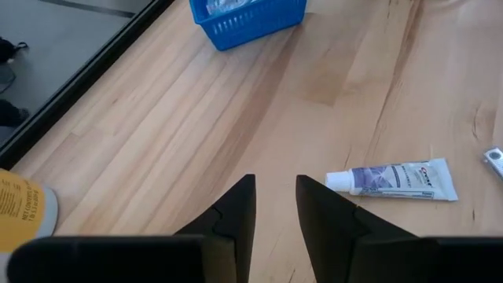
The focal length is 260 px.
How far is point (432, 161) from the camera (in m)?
0.217
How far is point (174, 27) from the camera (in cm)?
41.3
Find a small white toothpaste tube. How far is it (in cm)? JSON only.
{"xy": [393, 180], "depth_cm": 20.4}
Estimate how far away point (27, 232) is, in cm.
23.4
